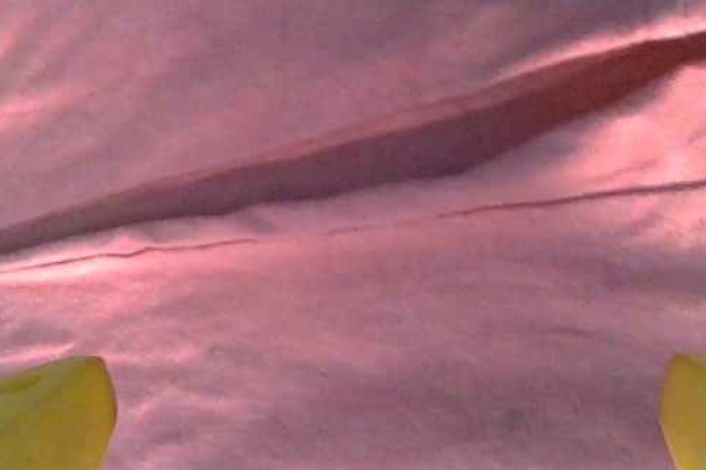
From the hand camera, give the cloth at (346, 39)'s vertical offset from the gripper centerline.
Up: 1.4 in
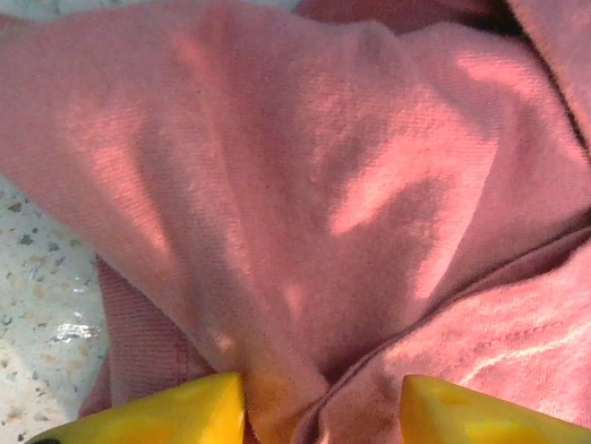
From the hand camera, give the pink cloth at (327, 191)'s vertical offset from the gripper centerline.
Up: 1.6 in
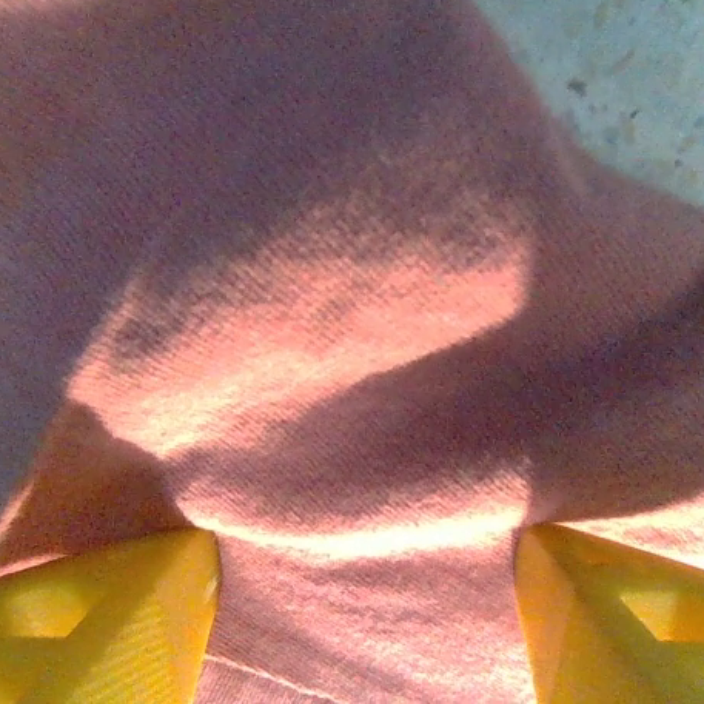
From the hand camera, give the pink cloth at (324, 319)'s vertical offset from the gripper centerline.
Up: 1.7 in
